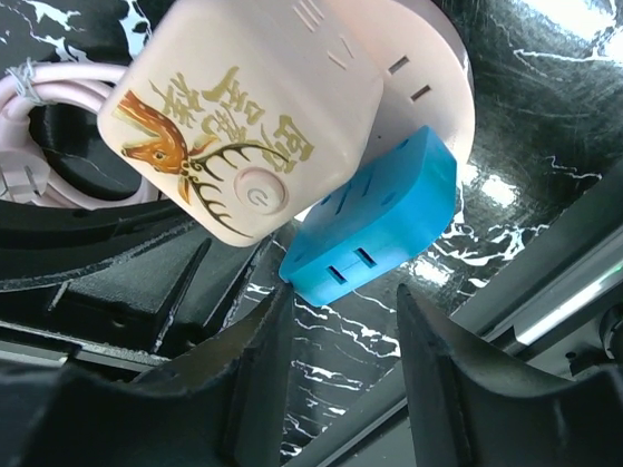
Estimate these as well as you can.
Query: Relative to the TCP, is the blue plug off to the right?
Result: yes
